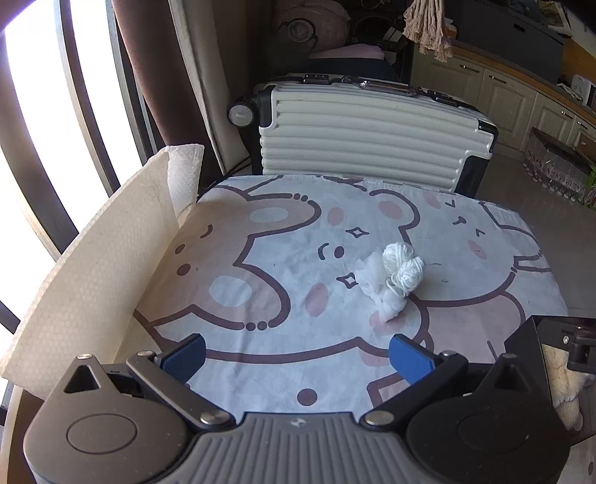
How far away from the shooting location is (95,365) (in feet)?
0.245

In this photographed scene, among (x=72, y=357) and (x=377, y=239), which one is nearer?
(x=72, y=357)

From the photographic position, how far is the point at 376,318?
33.9cm

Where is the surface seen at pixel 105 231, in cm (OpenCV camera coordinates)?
(-23.8, -5.0, 28.5)

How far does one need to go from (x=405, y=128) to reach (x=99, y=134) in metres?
0.544

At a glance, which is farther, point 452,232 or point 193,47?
point 452,232

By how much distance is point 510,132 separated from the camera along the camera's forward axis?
1.006 m

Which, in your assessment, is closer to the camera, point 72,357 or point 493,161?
point 72,357

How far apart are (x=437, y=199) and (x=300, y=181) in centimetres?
28.1

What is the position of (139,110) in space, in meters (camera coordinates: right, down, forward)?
(-0.314, -0.322, 0.420)

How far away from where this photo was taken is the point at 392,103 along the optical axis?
408mm

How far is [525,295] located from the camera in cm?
34.8

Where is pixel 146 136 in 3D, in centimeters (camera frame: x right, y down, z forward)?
(-31.4, -28.3, 46.9)

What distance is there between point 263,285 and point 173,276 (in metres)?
0.147

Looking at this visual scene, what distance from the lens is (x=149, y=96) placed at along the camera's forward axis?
36.8 cm

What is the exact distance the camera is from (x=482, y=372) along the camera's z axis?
0.080 metres

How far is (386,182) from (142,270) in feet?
1.548

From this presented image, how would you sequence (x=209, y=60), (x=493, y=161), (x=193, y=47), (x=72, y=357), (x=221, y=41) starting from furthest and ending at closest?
(x=493, y=161) > (x=221, y=41) > (x=209, y=60) > (x=193, y=47) > (x=72, y=357)

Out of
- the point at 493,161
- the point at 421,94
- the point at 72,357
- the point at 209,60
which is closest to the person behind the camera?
the point at 72,357

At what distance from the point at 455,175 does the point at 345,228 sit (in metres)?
0.286

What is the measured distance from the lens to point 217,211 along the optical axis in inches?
19.42

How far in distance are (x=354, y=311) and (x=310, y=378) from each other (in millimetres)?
104

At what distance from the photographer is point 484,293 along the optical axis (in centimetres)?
35.6
